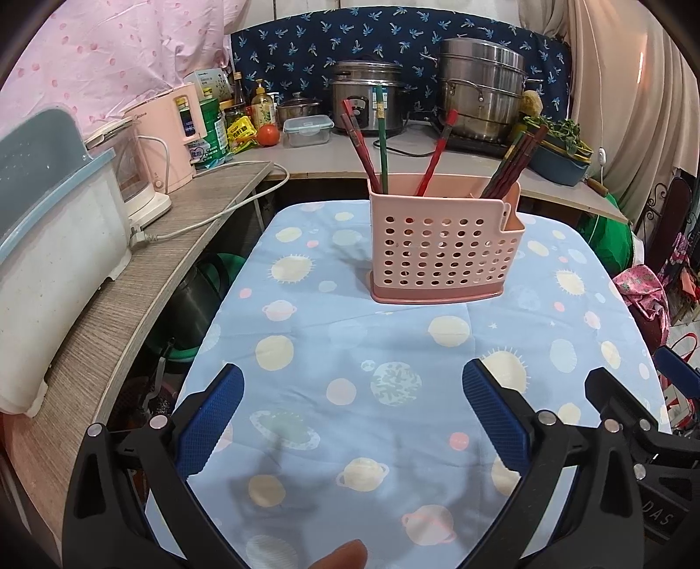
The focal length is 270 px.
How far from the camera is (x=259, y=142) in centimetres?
74.4

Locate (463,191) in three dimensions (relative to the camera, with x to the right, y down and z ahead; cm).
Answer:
(13.5, -11.2, 29.0)

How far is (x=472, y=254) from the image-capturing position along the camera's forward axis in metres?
0.282

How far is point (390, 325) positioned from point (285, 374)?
0.132 metres

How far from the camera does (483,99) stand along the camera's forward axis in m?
0.544

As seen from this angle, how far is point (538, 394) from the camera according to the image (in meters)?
0.225

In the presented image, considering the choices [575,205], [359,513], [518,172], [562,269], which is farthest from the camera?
[575,205]

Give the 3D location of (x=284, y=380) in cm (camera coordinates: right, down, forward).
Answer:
(-7.1, 10.2, 26.7)

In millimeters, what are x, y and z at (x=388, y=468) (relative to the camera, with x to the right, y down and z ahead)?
(34, 165, 197)

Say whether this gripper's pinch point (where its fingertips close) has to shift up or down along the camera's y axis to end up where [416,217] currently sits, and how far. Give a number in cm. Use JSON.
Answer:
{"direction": "up", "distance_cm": 9.9}

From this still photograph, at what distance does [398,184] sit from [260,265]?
24.2 centimetres

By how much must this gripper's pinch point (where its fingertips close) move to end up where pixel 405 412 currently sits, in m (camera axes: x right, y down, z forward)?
(0.053, 0.089, 0.105)

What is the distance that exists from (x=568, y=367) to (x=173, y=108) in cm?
85.5

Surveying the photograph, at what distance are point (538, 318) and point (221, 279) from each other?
2.207 feet

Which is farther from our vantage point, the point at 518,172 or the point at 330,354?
the point at 330,354

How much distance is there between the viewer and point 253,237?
68.5 cm

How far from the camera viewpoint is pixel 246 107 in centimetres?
76.8

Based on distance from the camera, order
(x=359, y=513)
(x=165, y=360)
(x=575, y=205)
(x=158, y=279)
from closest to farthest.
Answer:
1. (x=359, y=513)
2. (x=158, y=279)
3. (x=165, y=360)
4. (x=575, y=205)

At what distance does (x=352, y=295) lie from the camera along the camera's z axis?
1.142 ft

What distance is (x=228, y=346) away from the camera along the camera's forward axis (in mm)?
297

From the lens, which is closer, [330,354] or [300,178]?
[330,354]

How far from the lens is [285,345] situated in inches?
11.73

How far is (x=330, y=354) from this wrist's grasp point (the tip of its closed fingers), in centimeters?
16.4

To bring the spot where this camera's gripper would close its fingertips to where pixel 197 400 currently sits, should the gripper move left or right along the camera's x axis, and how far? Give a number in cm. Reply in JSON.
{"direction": "left", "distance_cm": 5.3}

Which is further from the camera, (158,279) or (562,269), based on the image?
(562,269)

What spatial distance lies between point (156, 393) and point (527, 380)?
0.652m

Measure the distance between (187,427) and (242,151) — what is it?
88.9 cm
